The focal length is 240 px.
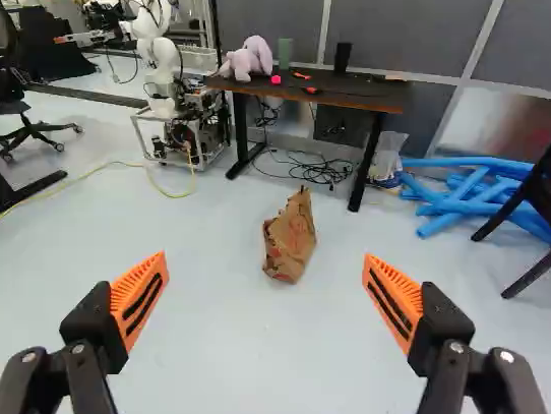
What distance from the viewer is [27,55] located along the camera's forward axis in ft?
10.958

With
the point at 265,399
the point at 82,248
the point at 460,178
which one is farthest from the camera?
the point at 460,178

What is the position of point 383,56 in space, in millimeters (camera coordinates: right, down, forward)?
(649, -904, 1479)

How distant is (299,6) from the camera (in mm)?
1484

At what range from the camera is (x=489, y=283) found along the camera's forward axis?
1139 millimetres

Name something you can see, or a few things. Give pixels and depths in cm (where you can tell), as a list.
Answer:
- yellow cable (12,210)
- crumpled bag (290,238): 107.5 cm
- dark-topped table (378,96): 118.5 cm

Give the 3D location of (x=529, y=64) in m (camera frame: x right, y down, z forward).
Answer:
(1.320, -0.742, 1.268)

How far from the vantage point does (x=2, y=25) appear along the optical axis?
4.252 ft

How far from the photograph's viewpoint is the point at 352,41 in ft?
4.916

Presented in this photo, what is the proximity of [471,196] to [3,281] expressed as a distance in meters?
2.502

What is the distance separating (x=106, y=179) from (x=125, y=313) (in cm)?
196.2

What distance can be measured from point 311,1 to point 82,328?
74.11 inches

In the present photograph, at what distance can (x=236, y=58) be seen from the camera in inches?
48.69

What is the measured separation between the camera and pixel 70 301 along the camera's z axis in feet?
3.295

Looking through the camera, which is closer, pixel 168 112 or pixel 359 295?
pixel 359 295

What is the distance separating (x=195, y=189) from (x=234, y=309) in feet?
2.971

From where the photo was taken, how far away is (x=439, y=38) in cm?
133.8

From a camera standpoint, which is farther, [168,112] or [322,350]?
[168,112]
